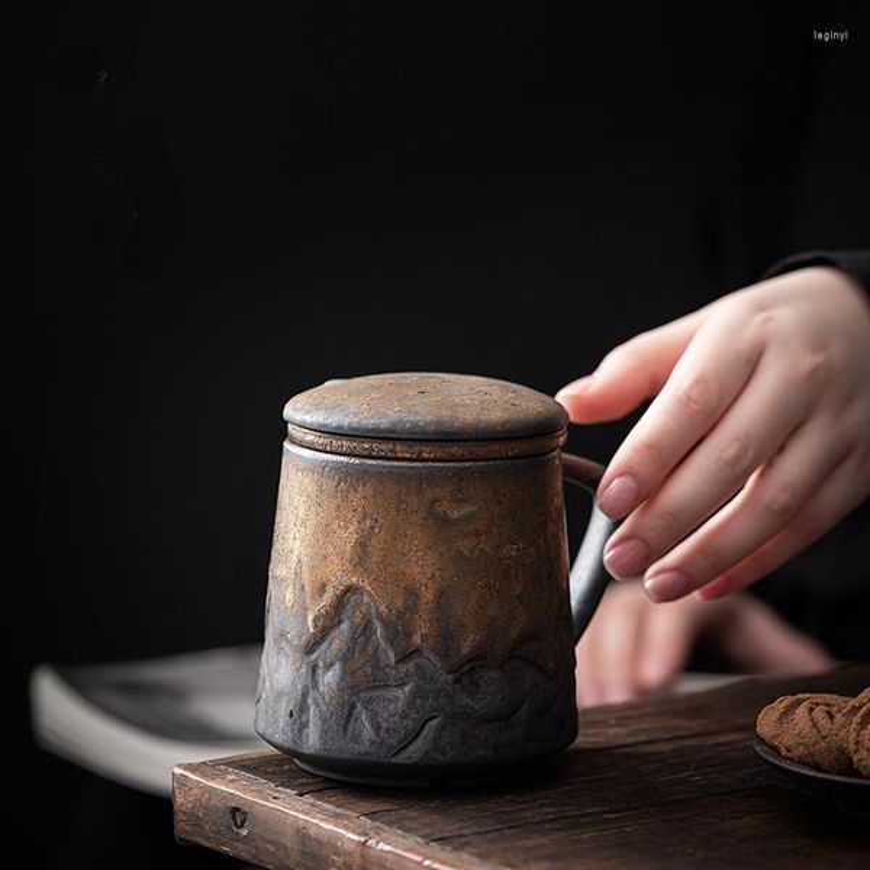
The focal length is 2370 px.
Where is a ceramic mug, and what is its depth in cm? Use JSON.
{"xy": [425, 582], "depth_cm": 71.3}
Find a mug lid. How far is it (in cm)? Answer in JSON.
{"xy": [427, 406], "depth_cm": 71.4}
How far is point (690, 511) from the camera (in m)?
0.792
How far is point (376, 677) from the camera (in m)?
0.718
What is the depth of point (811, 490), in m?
0.842
